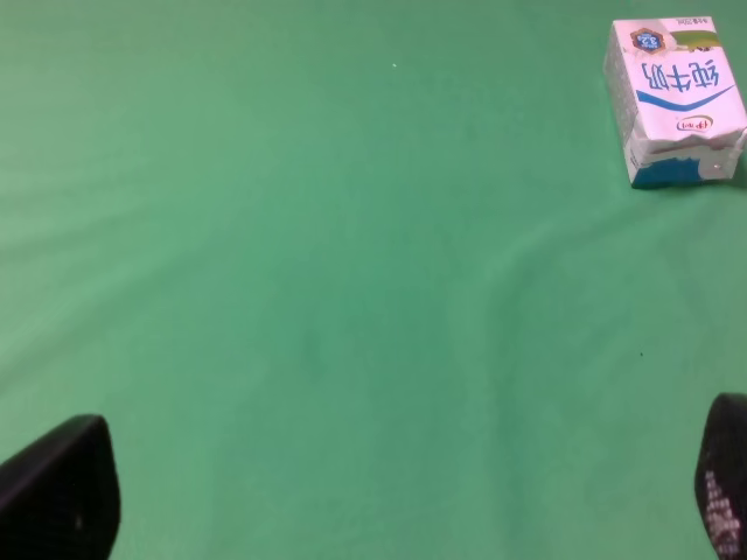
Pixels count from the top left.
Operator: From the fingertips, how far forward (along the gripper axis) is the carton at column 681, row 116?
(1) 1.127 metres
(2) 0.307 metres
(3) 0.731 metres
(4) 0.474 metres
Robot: 2
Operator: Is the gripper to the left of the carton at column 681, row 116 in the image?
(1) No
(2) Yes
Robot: 2
